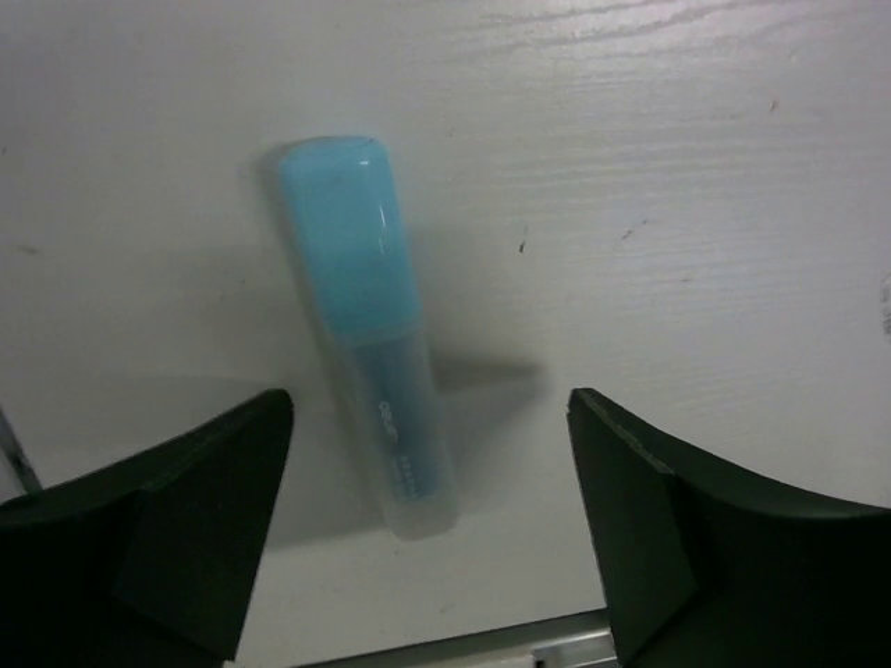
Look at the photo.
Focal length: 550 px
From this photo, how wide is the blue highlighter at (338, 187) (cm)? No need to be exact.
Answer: 2 centimetres
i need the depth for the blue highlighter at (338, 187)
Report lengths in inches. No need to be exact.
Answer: 5 inches
